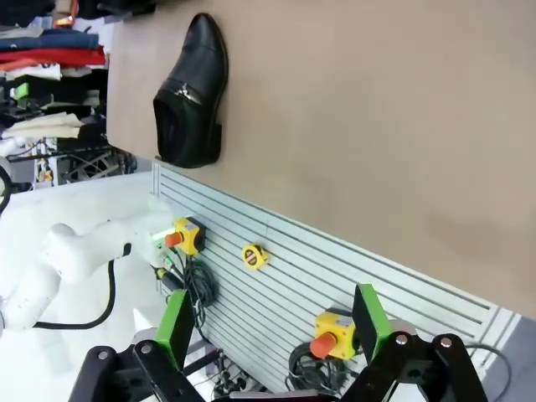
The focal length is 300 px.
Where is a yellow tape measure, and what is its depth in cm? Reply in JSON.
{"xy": [254, 255], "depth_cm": 68.8}
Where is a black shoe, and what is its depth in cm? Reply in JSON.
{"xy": [188, 96], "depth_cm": 43.3}
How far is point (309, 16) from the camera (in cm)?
34.8
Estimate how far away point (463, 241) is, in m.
0.281
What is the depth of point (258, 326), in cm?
76.5
